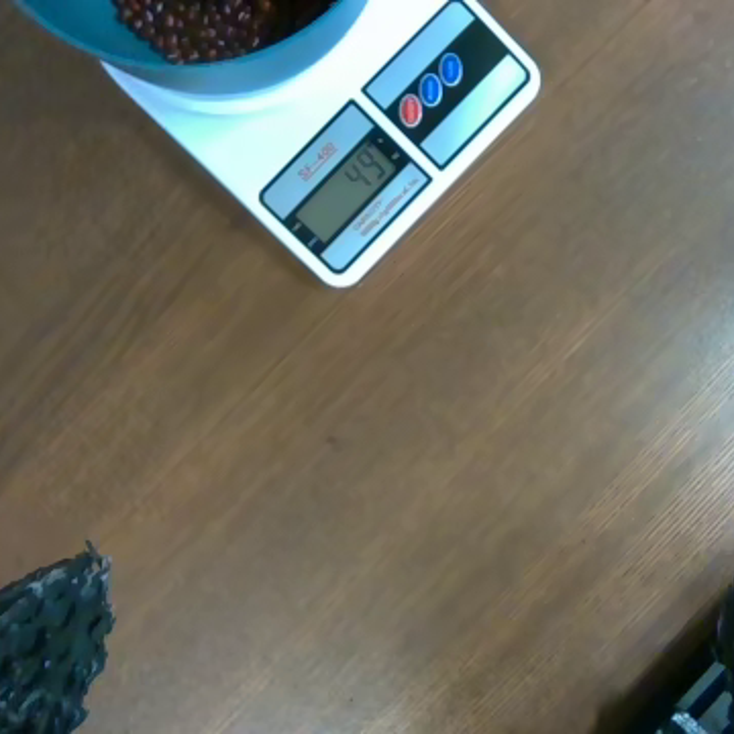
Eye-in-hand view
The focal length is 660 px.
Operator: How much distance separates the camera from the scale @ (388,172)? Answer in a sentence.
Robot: The scale @ (388,172) sits about 12.9 inches away.
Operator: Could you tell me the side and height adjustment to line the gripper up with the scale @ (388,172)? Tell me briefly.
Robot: 0.8 inches to the left and 0.6 inches up.
